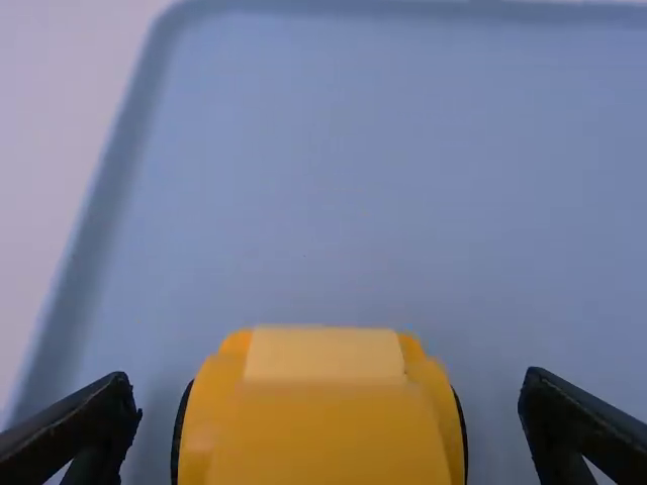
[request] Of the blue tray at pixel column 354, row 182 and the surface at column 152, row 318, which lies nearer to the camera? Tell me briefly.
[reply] The surface at column 152, row 318 is closer to the camera.
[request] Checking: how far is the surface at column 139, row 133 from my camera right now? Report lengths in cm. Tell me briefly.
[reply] The camera is 16.0cm from the surface at column 139, row 133.
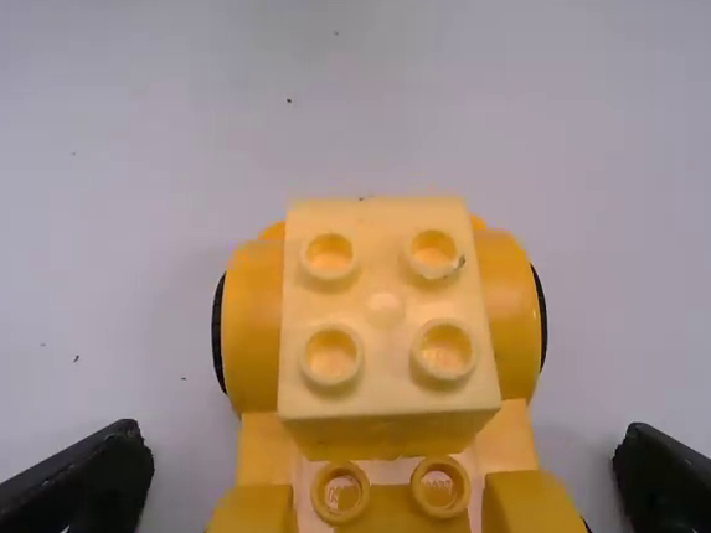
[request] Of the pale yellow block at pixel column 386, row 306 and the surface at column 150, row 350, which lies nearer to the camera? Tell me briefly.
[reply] The pale yellow block at pixel column 386, row 306 is closer to the camera.
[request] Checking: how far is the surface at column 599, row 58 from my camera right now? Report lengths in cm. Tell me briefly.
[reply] The camera is 15.8cm from the surface at column 599, row 58.
